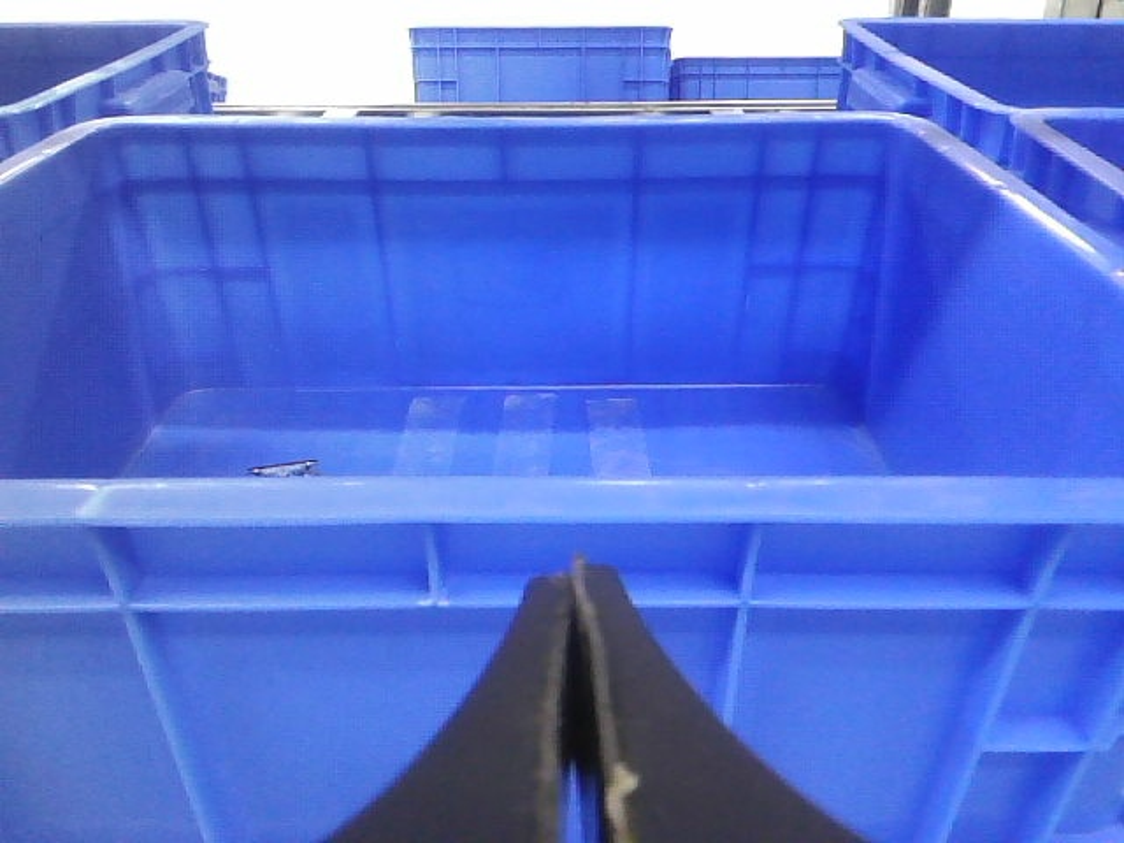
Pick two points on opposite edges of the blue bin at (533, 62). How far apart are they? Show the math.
Physical span ≈ 30.7 cm
Edge pixels: (413, 64), (670, 64)
Apparent span = 670 - 413 = 257 px
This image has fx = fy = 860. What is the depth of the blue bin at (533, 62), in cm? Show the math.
Distance from the camera = focal length * physical span / apparent span = 860 * 30.7 / 257 = 102.7 cm
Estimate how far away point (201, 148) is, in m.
0.42
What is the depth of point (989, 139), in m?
0.43
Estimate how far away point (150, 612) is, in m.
0.18
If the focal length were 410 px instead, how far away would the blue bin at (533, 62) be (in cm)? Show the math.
Distance from the camera = focal length * physical span / apparent span = 410 * 30.7 / 257 = 49.0 cm
